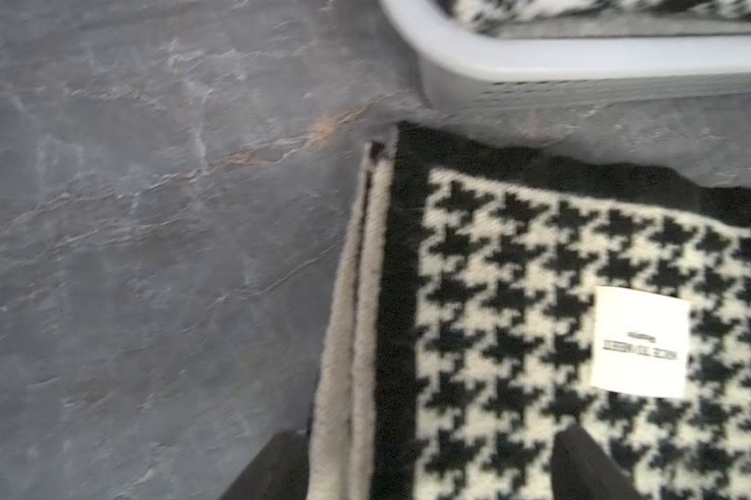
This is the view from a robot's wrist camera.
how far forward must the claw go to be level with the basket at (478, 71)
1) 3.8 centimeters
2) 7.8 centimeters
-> 2)
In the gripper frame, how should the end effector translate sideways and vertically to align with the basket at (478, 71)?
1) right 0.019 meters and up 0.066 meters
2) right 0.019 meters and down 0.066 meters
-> 1)
